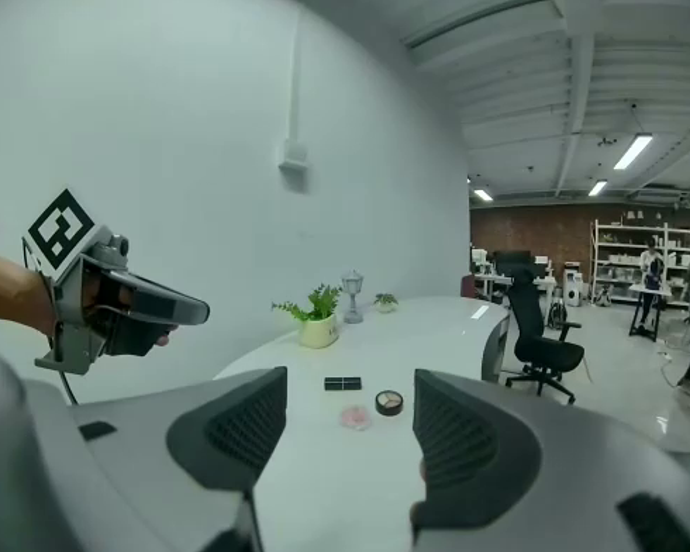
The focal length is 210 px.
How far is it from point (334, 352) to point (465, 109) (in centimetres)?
277.4

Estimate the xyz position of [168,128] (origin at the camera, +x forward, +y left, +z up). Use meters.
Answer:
(0.391, 0.468, 0.381)

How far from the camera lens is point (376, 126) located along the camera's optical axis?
36.05 inches

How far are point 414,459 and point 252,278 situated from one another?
1.905ft

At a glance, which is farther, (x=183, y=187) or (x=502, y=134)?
(x=502, y=134)

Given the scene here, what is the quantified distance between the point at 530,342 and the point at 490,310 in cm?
116.1

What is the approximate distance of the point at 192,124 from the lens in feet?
1.410

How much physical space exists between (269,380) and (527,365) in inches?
105.99

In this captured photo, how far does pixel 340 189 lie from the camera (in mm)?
800

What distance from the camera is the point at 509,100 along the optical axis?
4.866 feet

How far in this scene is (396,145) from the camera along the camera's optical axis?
103.2 centimetres

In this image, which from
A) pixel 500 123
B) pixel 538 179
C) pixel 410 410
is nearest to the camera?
pixel 410 410

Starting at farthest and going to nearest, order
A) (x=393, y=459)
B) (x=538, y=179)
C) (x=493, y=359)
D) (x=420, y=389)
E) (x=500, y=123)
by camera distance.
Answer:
(x=538, y=179) > (x=500, y=123) > (x=493, y=359) > (x=393, y=459) > (x=420, y=389)

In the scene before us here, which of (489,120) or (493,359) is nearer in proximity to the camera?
(493,359)

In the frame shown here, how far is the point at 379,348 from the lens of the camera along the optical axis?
0.572 metres

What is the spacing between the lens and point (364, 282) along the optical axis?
0.936 metres

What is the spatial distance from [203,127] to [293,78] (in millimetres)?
407

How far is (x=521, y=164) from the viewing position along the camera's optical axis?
2.842 metres

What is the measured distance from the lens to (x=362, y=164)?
2.853 feet

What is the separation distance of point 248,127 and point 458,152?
1959 mm

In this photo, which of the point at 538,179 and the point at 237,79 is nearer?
the point at 237,79

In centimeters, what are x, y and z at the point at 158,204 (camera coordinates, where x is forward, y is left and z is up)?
(41.6, 46.7, 17.2)

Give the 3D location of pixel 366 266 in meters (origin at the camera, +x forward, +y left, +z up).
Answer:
(0.940, -0.097, 0.040)
